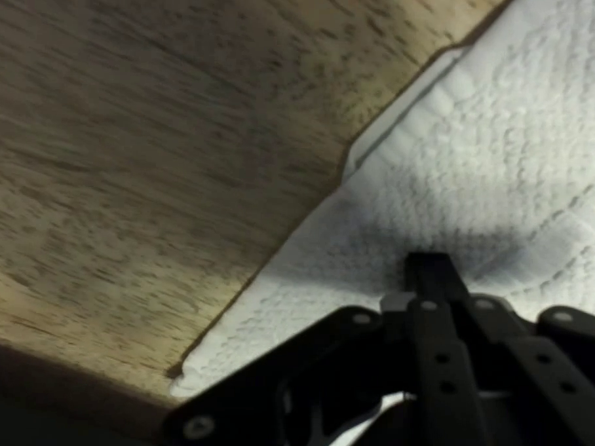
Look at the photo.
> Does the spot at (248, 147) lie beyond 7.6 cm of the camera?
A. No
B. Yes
B. Yes
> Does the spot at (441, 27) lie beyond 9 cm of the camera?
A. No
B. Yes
B. Yes
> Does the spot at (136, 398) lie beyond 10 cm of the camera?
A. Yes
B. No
A. Yes
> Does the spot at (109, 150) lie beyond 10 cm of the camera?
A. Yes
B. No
A. Yes
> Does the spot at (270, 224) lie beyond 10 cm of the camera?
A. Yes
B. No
A. Yes
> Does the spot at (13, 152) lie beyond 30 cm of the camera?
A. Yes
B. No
B. No
